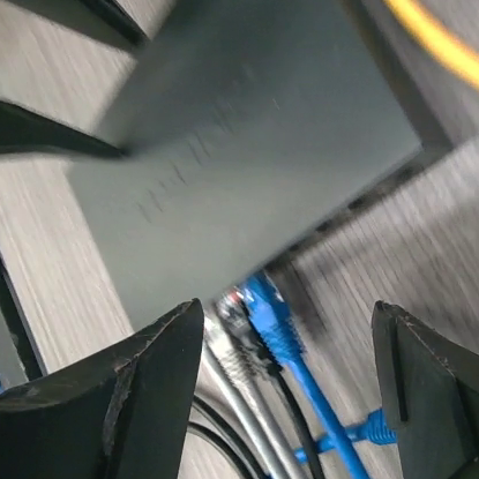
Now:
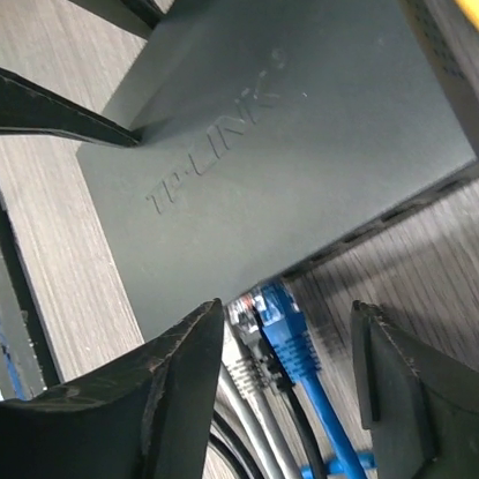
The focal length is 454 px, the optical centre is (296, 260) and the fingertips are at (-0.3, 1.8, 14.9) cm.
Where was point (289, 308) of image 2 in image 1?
[273, 298]
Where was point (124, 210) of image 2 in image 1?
[114, 222]
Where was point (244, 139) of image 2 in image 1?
[223, 146]
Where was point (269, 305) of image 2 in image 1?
[255, 297]
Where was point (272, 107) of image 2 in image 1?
[247, 115]
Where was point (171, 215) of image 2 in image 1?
[160, 222]
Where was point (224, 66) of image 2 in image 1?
[202, 82]
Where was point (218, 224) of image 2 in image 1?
[204, 227]
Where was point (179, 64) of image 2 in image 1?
[161, 83]
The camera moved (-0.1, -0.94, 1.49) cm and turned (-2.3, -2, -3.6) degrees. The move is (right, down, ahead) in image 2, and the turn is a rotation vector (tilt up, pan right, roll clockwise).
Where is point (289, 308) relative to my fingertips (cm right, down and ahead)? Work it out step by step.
Match in image 1: (273, 298)
Lens distortion: small
Corrected for the turn = (273, 298) rotated by (2.3, 2, 3.6) degrees = (287, 279)
Parallax in y = 279 - 308 = -29 px
Pixels from centre = 279 - 260 = 19 px
Depth = (focal length · move down - pixels from centre · move ahead) / parallax = (454 · (-0.94) - 19 · 1.49) / (-29) = (-426.76 - 28.31) / (-29) = -455.07 / (-29) = 15.7 cm
Right of the camera = (x - centre x) · depth / focal length = (289 - 296) · 15.7 / 454 = -0.2 cm
Down from the camera = (y - centre y) · depth / focal length = (308 - 260) · 15.7 / 454 = 1.7 cm
From the fingertips = (right, down, depth) - fingertips = (-0.2, 1.7, 15.7) - (-0.3, 1.8, 14.9) = (0.1, -0.1, 0.8) cm
Would closing now pinch that exact spot? maybe
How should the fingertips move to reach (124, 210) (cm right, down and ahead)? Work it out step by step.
Match in image 1: (114, 222)
Lens distortion: small
Corrected for the turn = (114, 222) rotated by (2.3, 2, 3.6) degrees = (135, 193)
Parallax in y = 193 - 210 = -17 px
Pixels from centre = 193 - 260 = -67 px
Depth = (focal length · move down - pixels from centre · move ahead) / parallax = (454 · (-0.94) - (-67) · 1.49) / (-17) = (-426.76 - (-99.83)) / (-17) = -326.93 / (-17) = 19.2 cm
Right of the camera = (x - centre x) · depth / focal length = (124 - 296) · 19.2 / 454 = -7.3 cm
Down from the camera = (y - centre y) · depth / focal length = (210 - 260) · 19.2 / 454 = -2.1 cm
From the fingertips = (right, down, depth) - fingertips = (-7.3, -2.1, 19.2) - (-0.3, 1.8, 14.9) = (-7.0, -3.9, 4.3) cm
Would closing now pinch that exact spot? no
